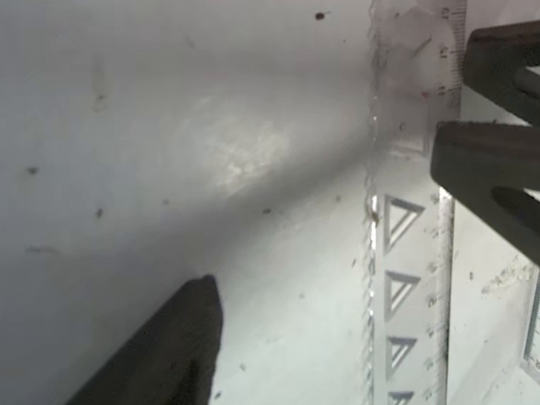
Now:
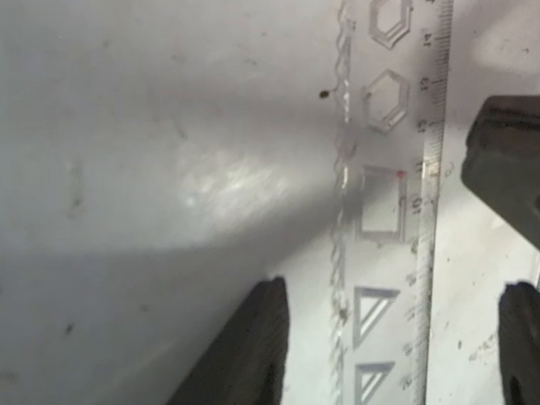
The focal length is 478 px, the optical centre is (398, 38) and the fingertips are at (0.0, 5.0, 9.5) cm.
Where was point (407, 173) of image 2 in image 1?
[431, 96]
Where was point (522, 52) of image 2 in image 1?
out of view
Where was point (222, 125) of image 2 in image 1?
[226, 38]
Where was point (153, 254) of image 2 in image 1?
[173, 151]
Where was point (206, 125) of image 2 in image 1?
[212, 37]
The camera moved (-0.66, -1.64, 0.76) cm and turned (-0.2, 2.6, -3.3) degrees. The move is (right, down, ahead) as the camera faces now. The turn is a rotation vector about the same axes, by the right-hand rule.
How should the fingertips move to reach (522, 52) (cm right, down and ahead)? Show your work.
Same point in image 1: out of view, so can't triangulate
Depth ≈ 13.9 cm
Right of the camera = (x - centre x) · depth / focal length = (522 - 398) · 13.9 / 478 = 3.6 cm
Down from the camera = (y - centre y) · depth / focal length = (52 - 38) · 13.9 / 478 = 0.4 cm
Offset = (right, down, depth) - fingertips = (3.6, 0.4, 13.9) - (0.0, 5.0, 9.5) = (3.6, -4.6, 4.4) cm
Between the fingers? no
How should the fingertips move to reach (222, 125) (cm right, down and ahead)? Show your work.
Same point in image 1: (226, 38)
Lens distortion: small
Corrected for the turn = (226, 38) rotated by (0.2, -2.6, 3.3) degrees = (201, 26)
Parallax in y = 26 - 125 = -99 px
Pixels from centre = 26 - 38 = -12 px
Depth = (focal length · move down - pixels from centre · move ahead) / parallax = (478 · (-1.64) - (-12) · 0.76) / (-99) = (-783.92 - (-9.12)) / (-99) = -774.8 / (-99) = 7.8 cm
Right of the camera = (x - centre x) · depth / focal length = (222 - 398) · 7.8 / 478 = -2.9 cm
Down from the camera = (y - centre y) · depth / focal length = (125 - 38) · 7.8 / 478 = 1.4 cm
Offset = (right, down, depth) - fingertips = (-2.9, 1.4, 7.8) - (0.0, 5.0, 9.5) = (-2.9, -3.6, -1.7) cm
Between the fingers? no
